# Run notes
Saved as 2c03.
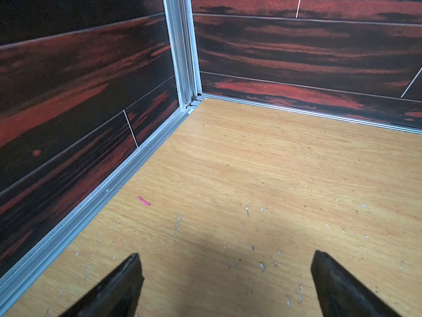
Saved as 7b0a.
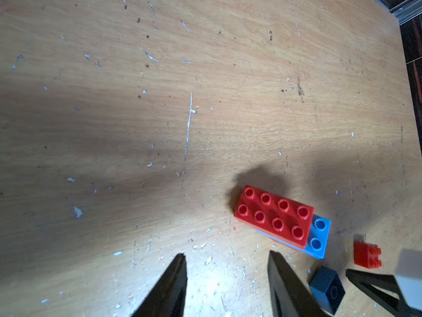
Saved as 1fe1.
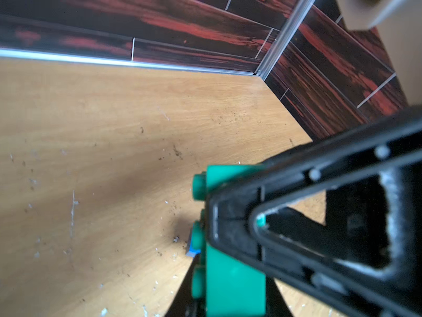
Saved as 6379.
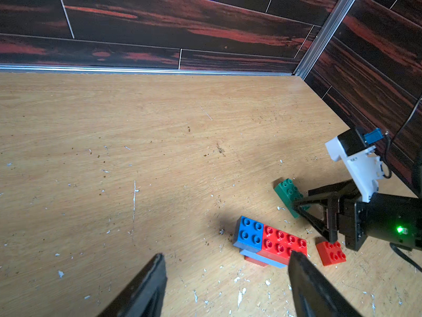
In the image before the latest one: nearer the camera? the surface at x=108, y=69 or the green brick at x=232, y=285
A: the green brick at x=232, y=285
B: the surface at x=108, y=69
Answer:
A: the green brick at x=232, y=285
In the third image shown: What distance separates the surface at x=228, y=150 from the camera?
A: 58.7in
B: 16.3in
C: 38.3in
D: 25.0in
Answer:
B: 16.3in
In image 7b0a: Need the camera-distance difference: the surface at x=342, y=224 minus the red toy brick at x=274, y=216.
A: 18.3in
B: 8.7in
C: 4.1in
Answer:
C: 4.1in
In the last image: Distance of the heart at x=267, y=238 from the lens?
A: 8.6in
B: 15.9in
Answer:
A: 8.6in
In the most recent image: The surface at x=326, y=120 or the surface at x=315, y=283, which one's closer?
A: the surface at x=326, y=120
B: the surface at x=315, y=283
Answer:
B: the surface at x=315, y=283
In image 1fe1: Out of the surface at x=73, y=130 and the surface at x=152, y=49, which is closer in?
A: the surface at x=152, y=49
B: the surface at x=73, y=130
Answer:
B: the surface at x=73, y=130
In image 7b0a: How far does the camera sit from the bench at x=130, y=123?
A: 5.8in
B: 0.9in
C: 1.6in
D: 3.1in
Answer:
A: 5.8in
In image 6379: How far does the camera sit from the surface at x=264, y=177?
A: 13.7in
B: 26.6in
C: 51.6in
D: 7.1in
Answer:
A: 13.7in
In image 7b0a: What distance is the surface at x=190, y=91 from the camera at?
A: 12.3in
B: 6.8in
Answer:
B: 6.8in
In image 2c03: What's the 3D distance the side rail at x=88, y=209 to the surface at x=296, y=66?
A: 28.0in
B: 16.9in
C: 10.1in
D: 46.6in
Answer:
B: 16.9in
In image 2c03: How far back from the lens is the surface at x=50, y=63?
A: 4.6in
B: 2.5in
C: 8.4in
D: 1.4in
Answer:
C: 8.4in
